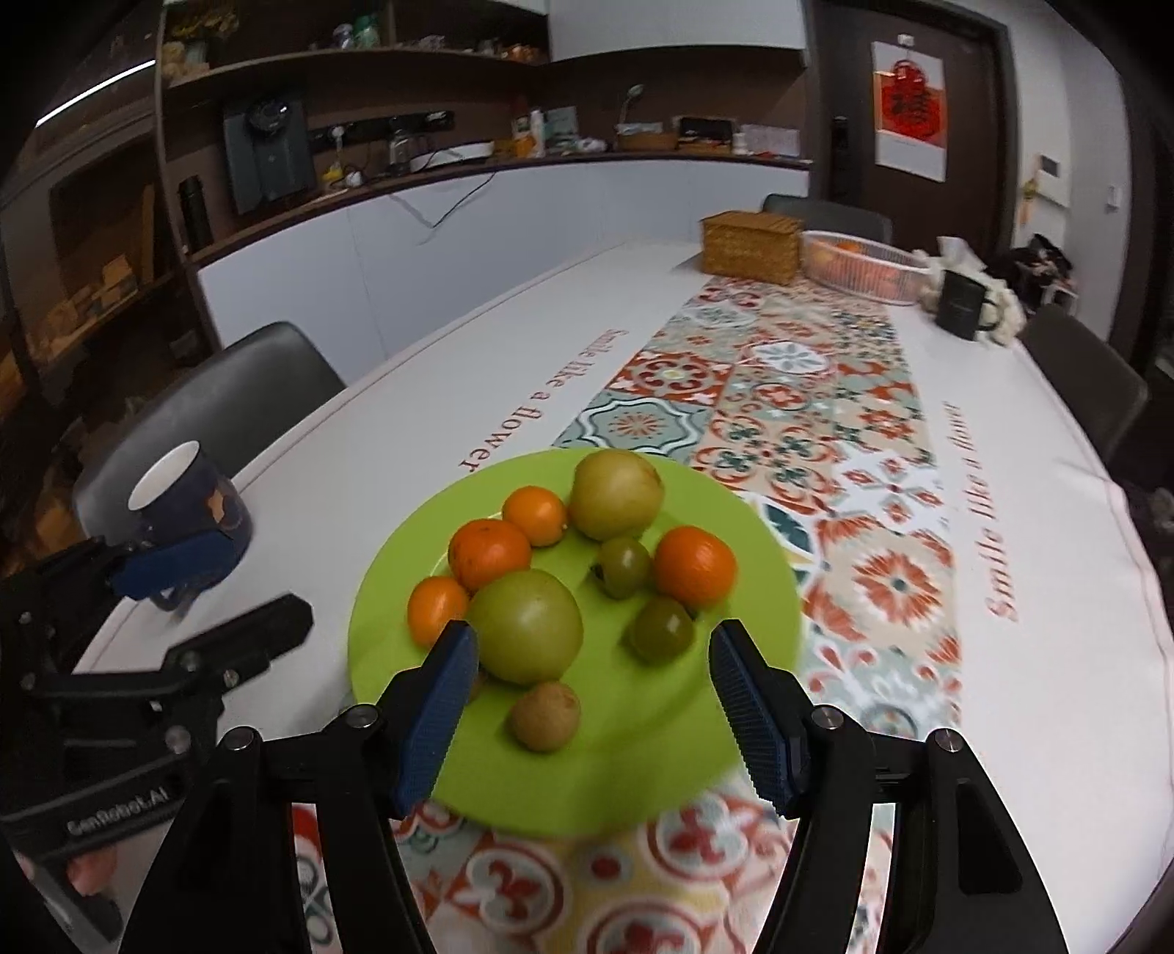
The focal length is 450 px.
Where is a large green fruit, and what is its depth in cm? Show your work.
Pixel: (527, 621)
Endpoints: (508, 573), (544, 681)
Span in pixels = √((544 - 508)² + (681 - 573)²) = 114 px
Real span ≈ 4.5 cm
Distance from the camera = focal length · real span / span in pixels = 450 · 4.5 / 114 = 17.8 cm
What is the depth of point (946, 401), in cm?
35.6
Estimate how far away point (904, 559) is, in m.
0.23
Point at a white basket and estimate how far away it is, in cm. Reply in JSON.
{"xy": [882, 273], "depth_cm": 56.0}
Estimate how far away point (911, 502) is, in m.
0.26
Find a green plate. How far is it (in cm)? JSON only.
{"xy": [654, 740], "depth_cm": 16.0}
